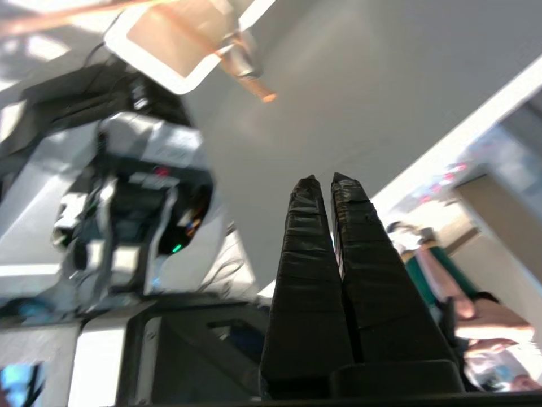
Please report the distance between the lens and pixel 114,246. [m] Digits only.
0.912
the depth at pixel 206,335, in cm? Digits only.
48.4
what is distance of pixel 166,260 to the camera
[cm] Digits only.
106.1
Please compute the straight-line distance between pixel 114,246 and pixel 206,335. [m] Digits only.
0.524
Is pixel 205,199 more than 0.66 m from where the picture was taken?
Yes.
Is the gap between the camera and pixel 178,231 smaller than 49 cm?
No.
